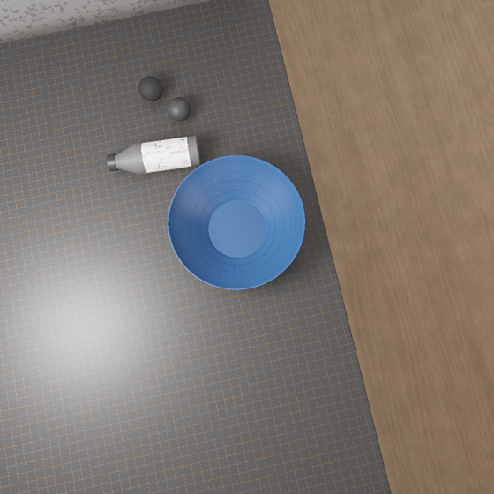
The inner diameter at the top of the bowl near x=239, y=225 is 22.3 centimeters.
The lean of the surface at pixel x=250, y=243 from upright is 90 deg.
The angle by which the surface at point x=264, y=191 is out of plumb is 47 deg.
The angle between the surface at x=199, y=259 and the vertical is 45 deg.
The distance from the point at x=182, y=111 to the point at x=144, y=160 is 11.4 centimeters.
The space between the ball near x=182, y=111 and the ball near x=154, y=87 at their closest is 2.2 centimeters.
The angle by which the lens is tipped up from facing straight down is 10 deg.
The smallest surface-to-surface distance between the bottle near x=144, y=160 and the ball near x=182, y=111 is 3.7 centimeters.
